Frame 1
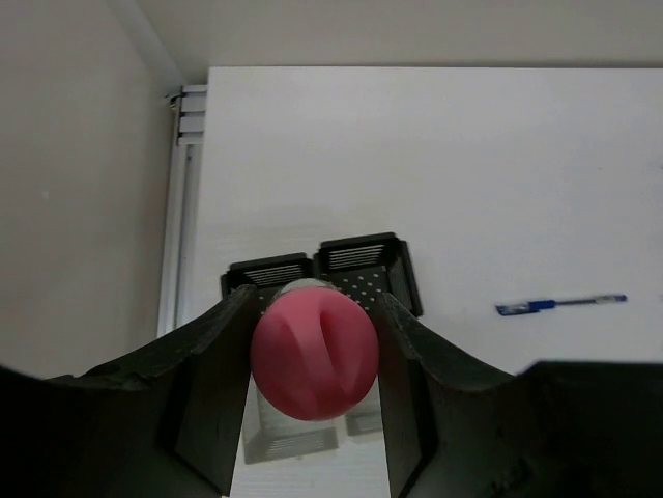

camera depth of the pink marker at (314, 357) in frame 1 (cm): 11.7
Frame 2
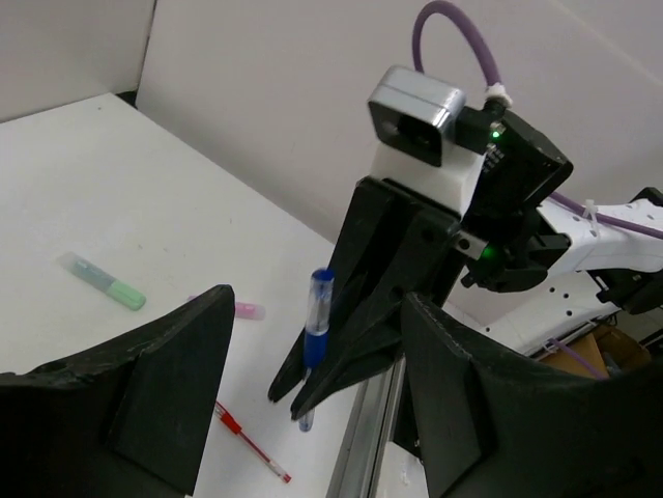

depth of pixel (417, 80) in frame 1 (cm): 52.4
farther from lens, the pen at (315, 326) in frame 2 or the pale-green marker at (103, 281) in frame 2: pale-green marker
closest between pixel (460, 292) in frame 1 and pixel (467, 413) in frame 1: pixel (467, 413) in frame 1
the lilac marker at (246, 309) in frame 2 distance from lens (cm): 61.9
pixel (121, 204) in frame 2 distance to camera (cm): 64.3
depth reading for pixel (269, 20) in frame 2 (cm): 71.7
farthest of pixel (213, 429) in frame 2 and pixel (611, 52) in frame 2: pixel (611, 52) in frame 2
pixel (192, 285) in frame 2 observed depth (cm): 61.3
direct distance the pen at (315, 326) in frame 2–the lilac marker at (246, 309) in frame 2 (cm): 45.2
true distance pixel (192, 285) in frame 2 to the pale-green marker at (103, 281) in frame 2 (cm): 12.4
